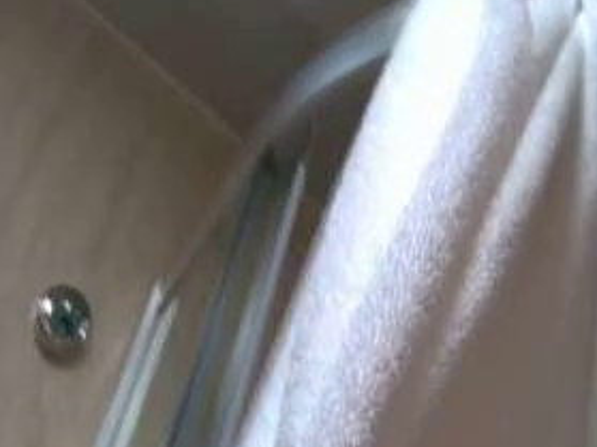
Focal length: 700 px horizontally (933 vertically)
The camera is separated from pixel (157, 97) by 1.36 m.
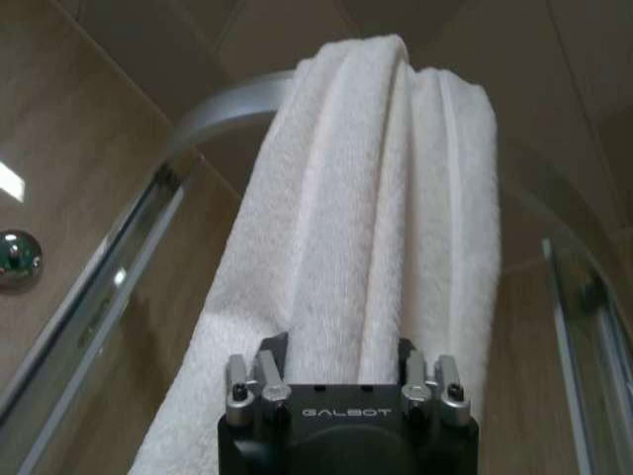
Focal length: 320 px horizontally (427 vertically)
The camera is separated from pixel (95, 351) by 0.36 m.
